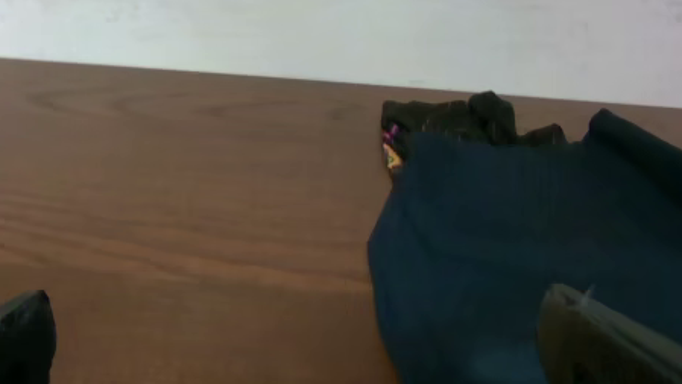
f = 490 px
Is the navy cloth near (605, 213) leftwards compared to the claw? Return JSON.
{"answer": false}
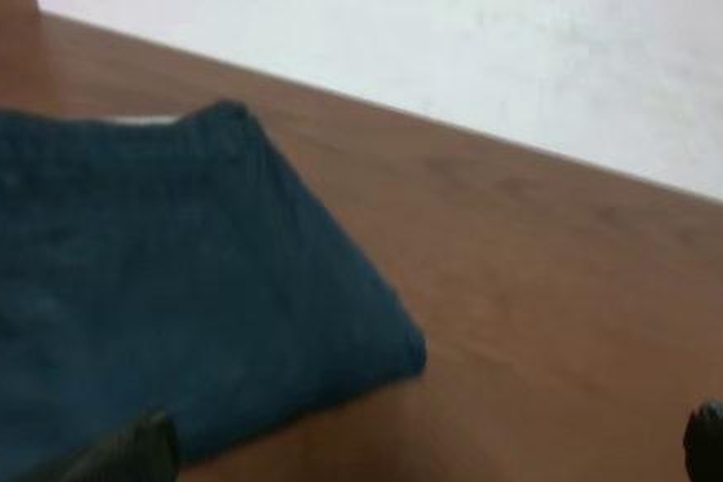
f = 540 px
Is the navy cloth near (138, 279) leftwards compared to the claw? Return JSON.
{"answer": true}
